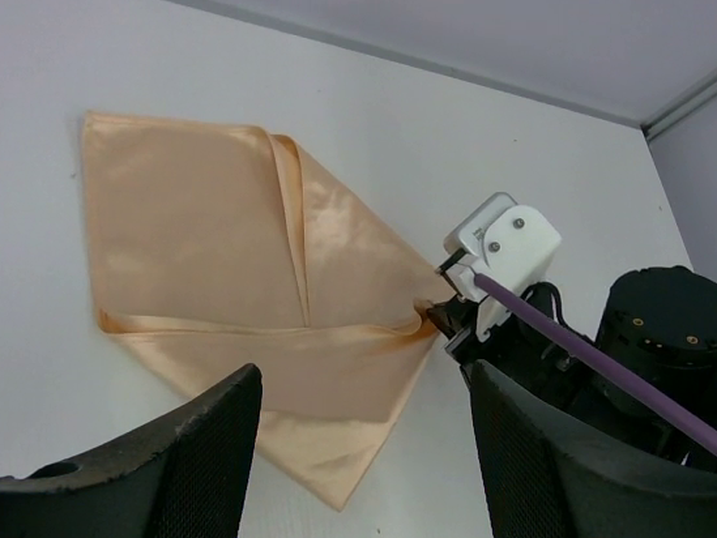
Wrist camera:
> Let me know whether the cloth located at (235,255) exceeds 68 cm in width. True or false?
false
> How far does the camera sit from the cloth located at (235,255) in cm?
about 42.0 cm
